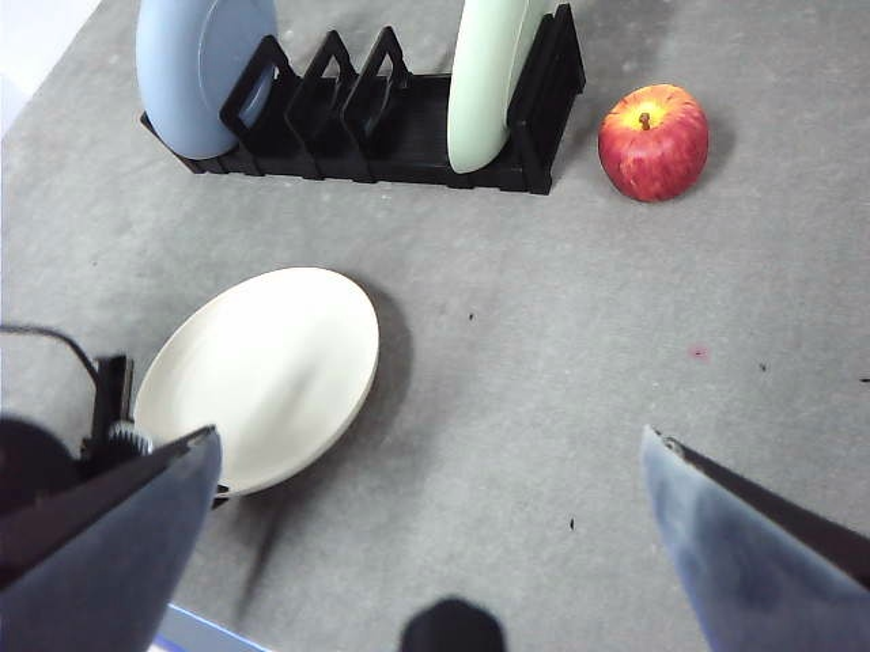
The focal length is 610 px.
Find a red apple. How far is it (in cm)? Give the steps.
Location: (654, 143)
Endpoints: (653, 84), (653, 201)
Size in pixels = 201 - 84 = 117 px
True size ~ 7.7 cm
Depth = focal length * true size / size in pixels = 610 * 7.7 / 117 = 40.1 cm
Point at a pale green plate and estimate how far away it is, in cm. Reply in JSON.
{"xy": [481, 82], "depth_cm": 37.3}
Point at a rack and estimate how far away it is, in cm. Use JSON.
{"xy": [396, 137], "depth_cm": 56.3}
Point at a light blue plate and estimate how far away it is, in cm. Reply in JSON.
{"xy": [204, 68], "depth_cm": 51.3}
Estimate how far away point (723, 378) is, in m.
0.373
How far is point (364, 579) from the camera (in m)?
0.395
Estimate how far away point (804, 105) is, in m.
0.439
